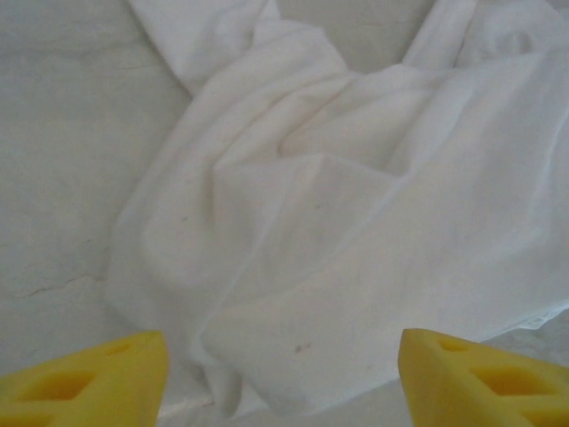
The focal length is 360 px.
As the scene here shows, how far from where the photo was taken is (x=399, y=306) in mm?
170

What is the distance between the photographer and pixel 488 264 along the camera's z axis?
18.3 centimetres

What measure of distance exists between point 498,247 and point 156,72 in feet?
0.679

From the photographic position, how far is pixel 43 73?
7.09 inches

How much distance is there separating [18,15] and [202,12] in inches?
3.67

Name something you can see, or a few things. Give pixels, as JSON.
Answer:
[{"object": "t-shirt", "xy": [357, 222]}]

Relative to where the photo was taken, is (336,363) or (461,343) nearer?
(461,343)

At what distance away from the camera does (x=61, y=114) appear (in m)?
0.182

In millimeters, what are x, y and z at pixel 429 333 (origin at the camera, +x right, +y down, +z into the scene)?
(35, 29, 85)

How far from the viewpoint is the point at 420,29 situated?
0.255 m

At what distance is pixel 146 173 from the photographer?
0.193 metres

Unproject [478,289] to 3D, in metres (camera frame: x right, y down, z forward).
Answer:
(0.099, 0.039, 0.181)

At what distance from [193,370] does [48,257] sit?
98 mm

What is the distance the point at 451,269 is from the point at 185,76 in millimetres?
178

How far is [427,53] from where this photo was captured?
256 millimetres

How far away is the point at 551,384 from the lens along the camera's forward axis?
64mm

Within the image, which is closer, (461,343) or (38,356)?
(461,343)

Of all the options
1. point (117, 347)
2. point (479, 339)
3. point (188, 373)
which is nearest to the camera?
point (117, 347)
